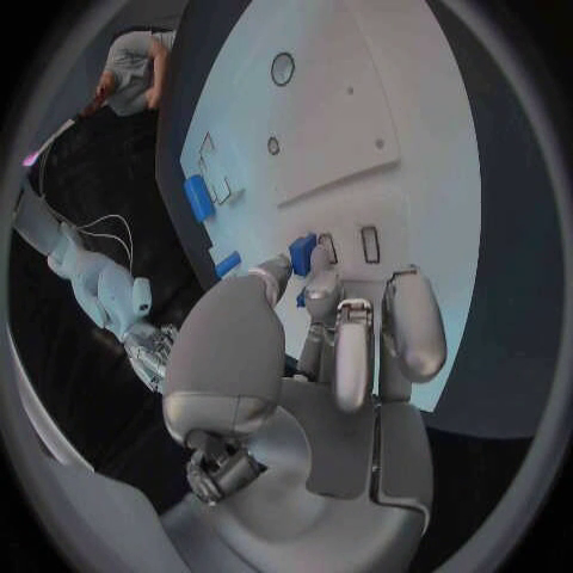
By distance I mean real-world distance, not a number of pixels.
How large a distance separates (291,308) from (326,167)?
15.8 centimetres

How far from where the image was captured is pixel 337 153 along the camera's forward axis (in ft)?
0.301

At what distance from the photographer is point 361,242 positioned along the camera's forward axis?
0.115 meters

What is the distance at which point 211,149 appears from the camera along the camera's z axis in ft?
0.491

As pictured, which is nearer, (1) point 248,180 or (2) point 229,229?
(1) point 248,180

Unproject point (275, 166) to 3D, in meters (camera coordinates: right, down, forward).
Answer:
(-0.012, -0.084, 0.127)

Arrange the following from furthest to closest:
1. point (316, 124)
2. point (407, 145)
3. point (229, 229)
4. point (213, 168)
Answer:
1. point (229, 229)
2. point (213, 168)
3. point (316, 124)
4. point (407, 145)

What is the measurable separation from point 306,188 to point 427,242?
96mm

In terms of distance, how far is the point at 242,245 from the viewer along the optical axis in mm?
224

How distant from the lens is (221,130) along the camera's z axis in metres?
0.138

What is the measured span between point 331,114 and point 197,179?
20.9cm

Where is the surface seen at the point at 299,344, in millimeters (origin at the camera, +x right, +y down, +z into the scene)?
(17, 78, 266)

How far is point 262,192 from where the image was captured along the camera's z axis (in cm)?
15.5

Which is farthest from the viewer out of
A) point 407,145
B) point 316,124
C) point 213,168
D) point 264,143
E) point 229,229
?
point 229,229

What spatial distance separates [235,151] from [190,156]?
0.136 meters

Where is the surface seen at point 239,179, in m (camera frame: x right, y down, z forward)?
(-0.055, -0.096, 0.162)

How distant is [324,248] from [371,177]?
6.0 cm

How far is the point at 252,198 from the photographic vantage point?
169 mm

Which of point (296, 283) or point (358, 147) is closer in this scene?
point (358, 147)

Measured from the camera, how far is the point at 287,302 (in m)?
0.228

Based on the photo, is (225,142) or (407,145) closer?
(407,145)

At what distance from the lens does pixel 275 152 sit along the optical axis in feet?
0.392

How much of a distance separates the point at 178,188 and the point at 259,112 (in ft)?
1.000
